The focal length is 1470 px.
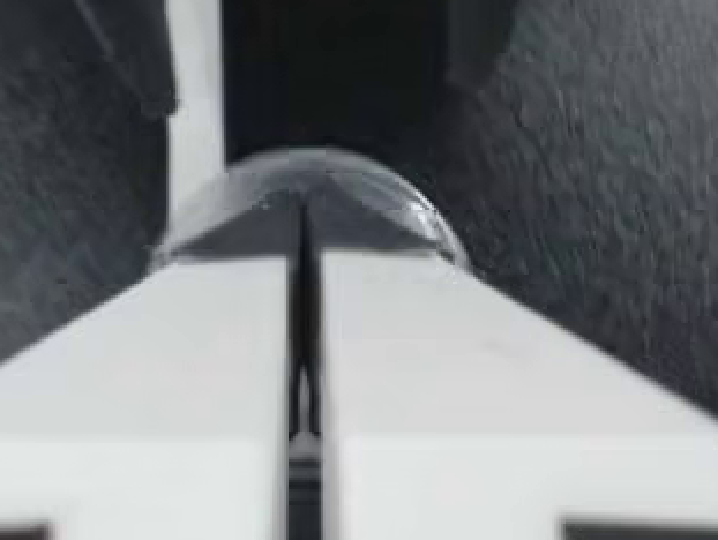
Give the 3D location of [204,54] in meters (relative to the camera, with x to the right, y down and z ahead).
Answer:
(-0.026, -0.036, 0.244)

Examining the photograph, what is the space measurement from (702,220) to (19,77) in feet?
0.376

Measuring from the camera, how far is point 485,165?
240 millimetres

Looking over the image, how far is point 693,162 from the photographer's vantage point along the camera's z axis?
0.242 m

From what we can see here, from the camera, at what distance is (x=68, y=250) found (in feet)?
0.770

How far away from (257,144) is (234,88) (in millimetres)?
11

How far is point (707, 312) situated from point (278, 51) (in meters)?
0.081

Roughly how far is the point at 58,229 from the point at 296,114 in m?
0.043

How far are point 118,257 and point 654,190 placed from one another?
87 mm

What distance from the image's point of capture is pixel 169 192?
0.777 feet

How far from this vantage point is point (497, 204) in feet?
0.783

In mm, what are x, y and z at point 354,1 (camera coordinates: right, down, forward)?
(-1, -46, 248)

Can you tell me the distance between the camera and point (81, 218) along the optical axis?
0.775 feet

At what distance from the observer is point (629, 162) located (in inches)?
9.53

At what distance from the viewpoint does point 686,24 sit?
25.0cm

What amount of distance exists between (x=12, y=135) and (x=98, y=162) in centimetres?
1.5

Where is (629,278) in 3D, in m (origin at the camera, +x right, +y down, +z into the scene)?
(0.043, 0.001, 0.236)

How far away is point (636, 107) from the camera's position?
0.245 m
